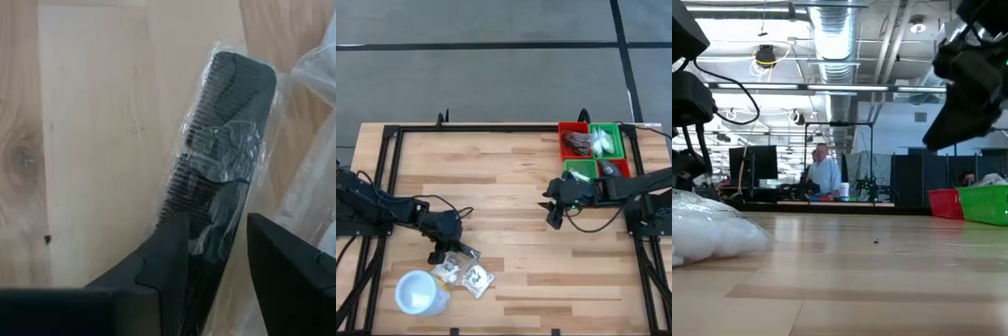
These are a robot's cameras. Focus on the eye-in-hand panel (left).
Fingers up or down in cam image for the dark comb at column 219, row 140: Up.
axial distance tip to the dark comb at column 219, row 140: 2.1 cm.
